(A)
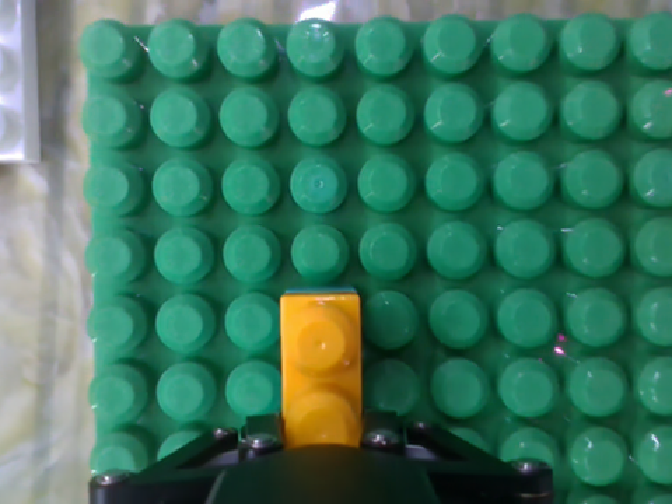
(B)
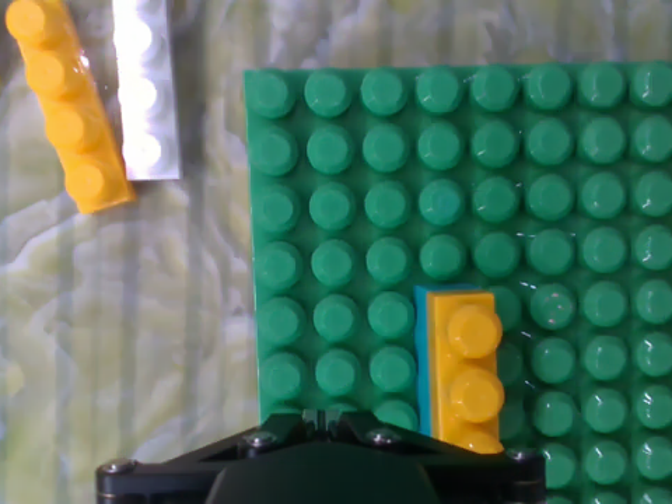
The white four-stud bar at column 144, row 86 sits 36 centimetres from the camera.
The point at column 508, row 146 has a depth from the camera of 36 centimetres.
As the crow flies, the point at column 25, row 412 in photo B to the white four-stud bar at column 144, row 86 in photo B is 22 centimetres.
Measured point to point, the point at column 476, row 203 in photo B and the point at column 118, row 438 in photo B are 27 centimetres apart.
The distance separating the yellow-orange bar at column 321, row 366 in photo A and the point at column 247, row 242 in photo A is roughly 11 centimetres.
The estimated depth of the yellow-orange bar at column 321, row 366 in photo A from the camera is 19 centimetres.
